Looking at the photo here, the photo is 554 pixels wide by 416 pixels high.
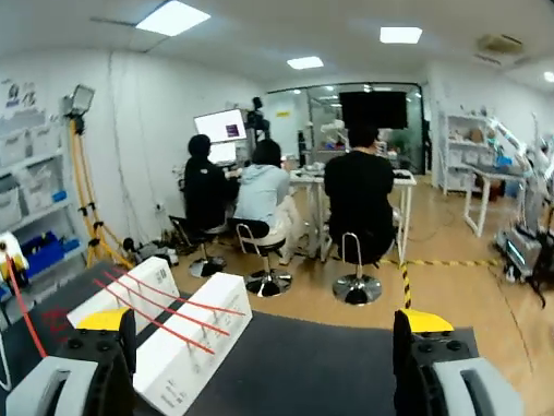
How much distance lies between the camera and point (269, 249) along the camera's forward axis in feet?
5.039

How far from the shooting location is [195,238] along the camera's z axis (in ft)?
6.017

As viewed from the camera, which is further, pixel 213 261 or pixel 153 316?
pixel 213 261

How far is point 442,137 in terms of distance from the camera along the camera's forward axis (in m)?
3.412

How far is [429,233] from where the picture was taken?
7.333 feet

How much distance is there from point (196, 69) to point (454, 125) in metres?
4.699

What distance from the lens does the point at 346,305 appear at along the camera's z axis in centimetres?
146.8

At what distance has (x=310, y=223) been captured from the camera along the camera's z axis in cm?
202.0

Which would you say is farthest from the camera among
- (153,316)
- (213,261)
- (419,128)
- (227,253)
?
(419,128)

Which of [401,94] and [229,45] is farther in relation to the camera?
[229,45]

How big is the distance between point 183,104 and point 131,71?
42.80 inches

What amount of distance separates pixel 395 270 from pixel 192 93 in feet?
12.406

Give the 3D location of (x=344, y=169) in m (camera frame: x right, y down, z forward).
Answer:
(0.375, -0.214, 1.239)

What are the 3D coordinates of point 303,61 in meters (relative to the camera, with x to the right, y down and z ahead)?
(0.566, -2.915, 3.912)

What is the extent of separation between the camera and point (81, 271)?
5.417 feet

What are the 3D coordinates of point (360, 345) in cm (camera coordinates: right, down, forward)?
(15.3, 24.5, 34.1)

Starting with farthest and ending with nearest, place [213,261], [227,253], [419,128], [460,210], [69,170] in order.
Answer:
[419,128] → [460,210] → [227,253] → [213,261] → [69,170]

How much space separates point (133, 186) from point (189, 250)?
1081mm

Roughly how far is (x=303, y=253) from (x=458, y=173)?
3401 millimetres

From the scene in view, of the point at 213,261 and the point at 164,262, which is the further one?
the point at 213,261

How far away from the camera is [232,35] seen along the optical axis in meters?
2.510

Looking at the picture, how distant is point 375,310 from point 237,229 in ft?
3.593

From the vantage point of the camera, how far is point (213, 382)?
11.50 inches
